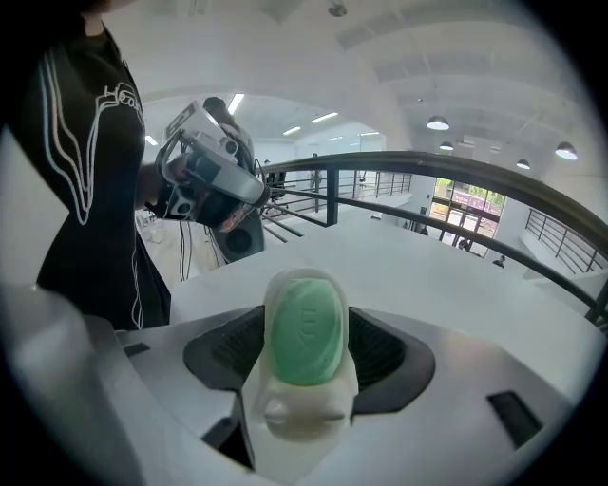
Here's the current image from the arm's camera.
Is the spot at pixel (205, 156) at less than 8 inches from the camera?
a: Yes
b: No
Answer:
a: Yes
what depth is the spot at pixel (354, 261) at
a: 12.0 inches
b: 7.0 inches
c: 4.1 inches
Answer:
a: 12.0 inches
Estimate depth: the spot at pixel (293, 320).
a: 3.6 inches
b: 7.0 inches
Answer:
a: 3.6 inches
How far away from the viewer does the spot at pixel (267, 271) sit?
a: 11.0 inches
b: 15.4 inches
Answer:
a: 11.0 inches
Find the depth of the spot at pixel (388, 139).
a: 159.3 inches
b: 74.1 inches
c: 34.5 inches
d: 342.3 inches
Answer:
a: 159.3 inches
Between the spot at pixel (305, 123) and the spot at pixel (427, 162), which is nearer the lens?
a: the spot at pixel (427, 162)
b: the spot at pixel (305, 123)
Answer:
a: the spot at pixel (427, 162)
Measure the spot at pixel (388, 139) to the spot at pixel (205, 156), straight line.
a: 239.7 inches
b: 158.3 inches
Answer:
a: 239.7 inches
